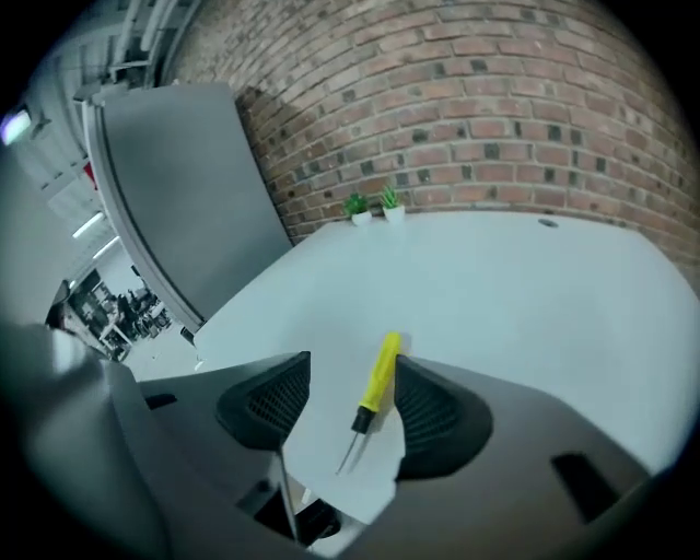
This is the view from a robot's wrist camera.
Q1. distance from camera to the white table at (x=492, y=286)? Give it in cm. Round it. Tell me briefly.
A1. I'd estimate 19 centimetres.

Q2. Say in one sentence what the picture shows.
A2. A wide-angle view from a gripper shows a yellow-handled screwdriver lying on a white table in front of a brick wall.

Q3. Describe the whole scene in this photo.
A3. A gripper with two dark, textured fingertips reaches over a white table where a yellow and black tool with a thin metal shaft lies. Two little green plants in white pots sit at the back of the table against a brick wall. To the left are a large grey panel and a view into a room with ceiling lights.

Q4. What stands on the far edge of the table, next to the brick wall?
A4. Two small potted plants

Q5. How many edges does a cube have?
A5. Twelve edges

